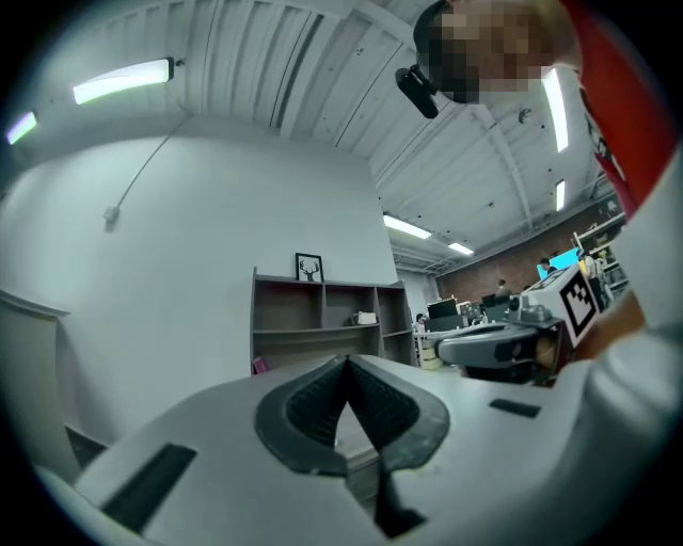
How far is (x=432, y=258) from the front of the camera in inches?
156.69

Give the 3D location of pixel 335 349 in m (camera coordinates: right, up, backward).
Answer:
(-0.037, -0.399, -0.795)

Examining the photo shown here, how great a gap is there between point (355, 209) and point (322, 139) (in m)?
1.017

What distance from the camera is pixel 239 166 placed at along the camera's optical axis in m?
0.895

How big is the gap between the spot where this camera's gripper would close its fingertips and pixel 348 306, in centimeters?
81.5

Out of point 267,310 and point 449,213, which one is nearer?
point 267,310

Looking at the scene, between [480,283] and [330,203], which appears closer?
[330,203]

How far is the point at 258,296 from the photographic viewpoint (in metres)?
0.709

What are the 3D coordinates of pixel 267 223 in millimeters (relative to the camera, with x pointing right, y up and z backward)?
(-435, 290, -858)

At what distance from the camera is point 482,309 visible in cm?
206.9

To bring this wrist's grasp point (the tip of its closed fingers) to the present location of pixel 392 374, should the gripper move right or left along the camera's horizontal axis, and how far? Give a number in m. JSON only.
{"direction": "right", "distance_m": 0.019}

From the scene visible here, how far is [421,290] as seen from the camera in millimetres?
4383

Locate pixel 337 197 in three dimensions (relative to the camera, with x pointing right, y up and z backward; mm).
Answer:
(-39, 597, -1197)

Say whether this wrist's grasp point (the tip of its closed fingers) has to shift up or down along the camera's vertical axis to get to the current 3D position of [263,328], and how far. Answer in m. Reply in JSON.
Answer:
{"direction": "down", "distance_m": 0.202}

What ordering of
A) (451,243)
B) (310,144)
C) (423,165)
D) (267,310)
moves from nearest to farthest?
(267,310) → (310,144) → (423,165) → (451,243)

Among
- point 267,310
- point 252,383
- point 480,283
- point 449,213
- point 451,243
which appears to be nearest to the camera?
point 252,383

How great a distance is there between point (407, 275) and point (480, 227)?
2.219 meters

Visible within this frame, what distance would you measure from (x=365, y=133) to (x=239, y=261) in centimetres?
178.8

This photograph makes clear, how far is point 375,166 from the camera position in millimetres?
1817

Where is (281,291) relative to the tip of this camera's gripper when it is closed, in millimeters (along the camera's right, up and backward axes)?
(-314, -38, -658)

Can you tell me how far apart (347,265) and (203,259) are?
80.2 cm

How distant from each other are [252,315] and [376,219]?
116.6 centimetres

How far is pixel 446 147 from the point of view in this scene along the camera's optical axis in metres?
1.456

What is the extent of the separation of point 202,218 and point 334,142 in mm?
1554

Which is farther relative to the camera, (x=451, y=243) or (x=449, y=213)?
(x=451, y=243)

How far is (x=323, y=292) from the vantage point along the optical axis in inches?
29.06

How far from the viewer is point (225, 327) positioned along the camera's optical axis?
603 mm
